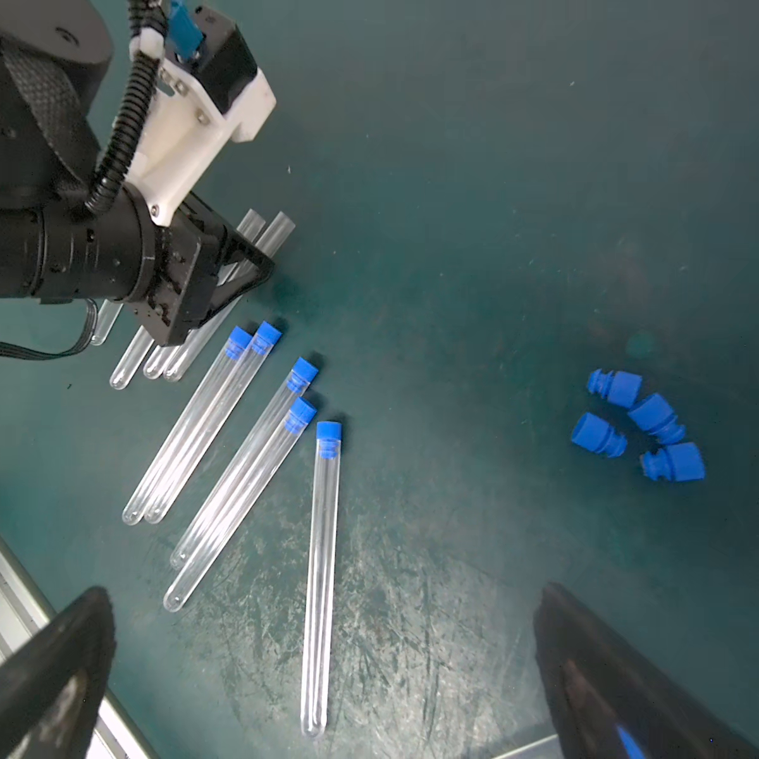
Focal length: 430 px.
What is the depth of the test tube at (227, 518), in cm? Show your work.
Actual size ≈ 16.5 cm
Endpoints: (166, 609), (307, 402)
Size in pixels = sqrt((307 - 166)^2 + (609 - 402)^2) = 250 px
Distance from the camera = focal length * actual size / size in pixels = 430 * 16.5 / 250 = 28.4 cm
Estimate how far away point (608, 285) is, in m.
0.230
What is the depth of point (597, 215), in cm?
24.0
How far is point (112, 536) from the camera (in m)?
0.326
